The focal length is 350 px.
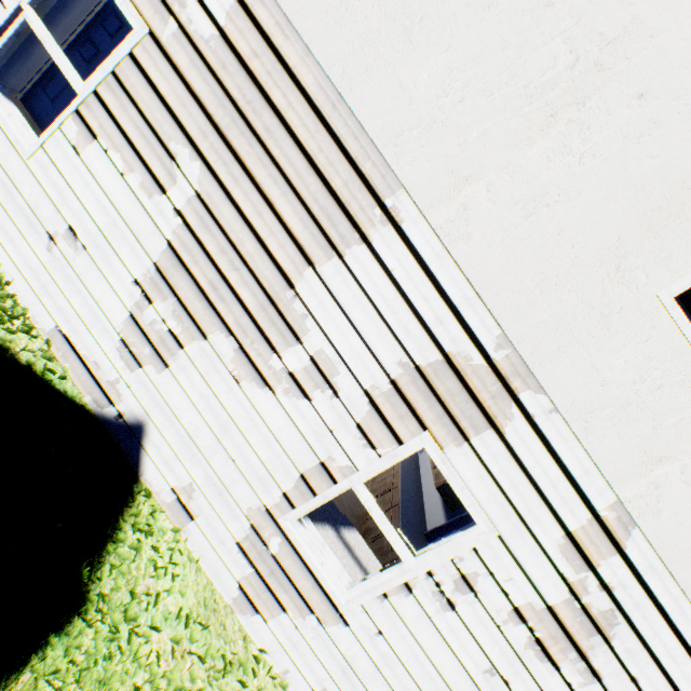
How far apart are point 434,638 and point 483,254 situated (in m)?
3.33

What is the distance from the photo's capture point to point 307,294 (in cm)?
288

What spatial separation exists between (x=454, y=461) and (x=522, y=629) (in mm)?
1571

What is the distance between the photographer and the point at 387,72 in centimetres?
258

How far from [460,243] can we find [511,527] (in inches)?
91.7

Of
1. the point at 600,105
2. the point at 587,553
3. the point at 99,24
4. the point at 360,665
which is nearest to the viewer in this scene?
the point at 600,105

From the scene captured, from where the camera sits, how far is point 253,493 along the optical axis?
3176mm

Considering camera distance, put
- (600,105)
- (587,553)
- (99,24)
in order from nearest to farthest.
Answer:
(600,105) < (587,553) < (99,24)

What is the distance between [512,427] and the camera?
8.99ft

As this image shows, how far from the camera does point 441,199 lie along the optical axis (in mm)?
2627

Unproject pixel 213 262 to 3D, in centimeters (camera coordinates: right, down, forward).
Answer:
(-114, -71, 297)

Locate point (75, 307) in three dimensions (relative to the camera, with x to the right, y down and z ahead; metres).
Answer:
(-2.54, -0.36, 3.24)

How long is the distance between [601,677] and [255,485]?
10.9 feet

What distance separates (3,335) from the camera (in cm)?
306

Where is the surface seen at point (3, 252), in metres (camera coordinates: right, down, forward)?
(-3.26, -0.89, 3.29)

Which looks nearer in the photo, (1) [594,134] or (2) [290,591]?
(1) [594,134]

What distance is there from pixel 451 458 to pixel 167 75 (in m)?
3.93

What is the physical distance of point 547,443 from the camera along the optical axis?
2.71 metres

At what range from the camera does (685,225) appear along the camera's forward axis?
2396 millimetres

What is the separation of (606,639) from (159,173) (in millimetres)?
5373

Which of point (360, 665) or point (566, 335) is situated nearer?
point (566, 335)

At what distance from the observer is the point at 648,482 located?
2.63m

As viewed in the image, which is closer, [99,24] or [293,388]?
[293,388]
